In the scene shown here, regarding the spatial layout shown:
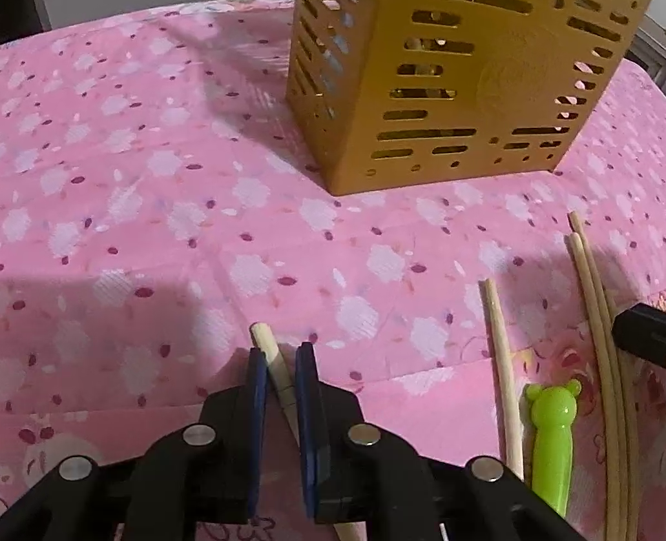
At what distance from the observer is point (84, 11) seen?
2.070ft

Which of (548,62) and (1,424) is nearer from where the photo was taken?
(1,424)

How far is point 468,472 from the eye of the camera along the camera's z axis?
0.217 feet

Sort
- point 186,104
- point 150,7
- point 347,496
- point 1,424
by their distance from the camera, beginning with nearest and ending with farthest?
point 347,496
point 1,424
point 186,104
point 150,7

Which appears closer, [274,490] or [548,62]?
[274,490]

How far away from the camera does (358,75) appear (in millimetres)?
121

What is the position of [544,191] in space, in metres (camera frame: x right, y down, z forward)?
(0.121, -0.043, 0.199)

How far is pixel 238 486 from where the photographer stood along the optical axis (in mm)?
64

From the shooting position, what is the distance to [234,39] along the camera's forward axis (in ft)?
0.722

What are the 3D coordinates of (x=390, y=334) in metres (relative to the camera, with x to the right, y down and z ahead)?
(0.021, 0.023, 0.142)

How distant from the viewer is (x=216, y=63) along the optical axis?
0.204 metres

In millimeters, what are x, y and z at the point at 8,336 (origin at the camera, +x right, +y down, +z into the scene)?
(-119, 26, 111)

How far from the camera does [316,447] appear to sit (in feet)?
0.248

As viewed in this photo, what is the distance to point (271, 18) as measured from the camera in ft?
0.785

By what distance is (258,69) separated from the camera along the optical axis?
20.7 cm

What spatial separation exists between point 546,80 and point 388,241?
0.104m

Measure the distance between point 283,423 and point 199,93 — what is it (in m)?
0.167

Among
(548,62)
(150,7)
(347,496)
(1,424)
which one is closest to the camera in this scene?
(347,496)

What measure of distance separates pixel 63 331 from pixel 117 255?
36mm

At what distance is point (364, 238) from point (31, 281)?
135 millimetres

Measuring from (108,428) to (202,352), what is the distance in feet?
0.137

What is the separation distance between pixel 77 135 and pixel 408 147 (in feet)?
0.525

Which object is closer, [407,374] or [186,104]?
[407,374]
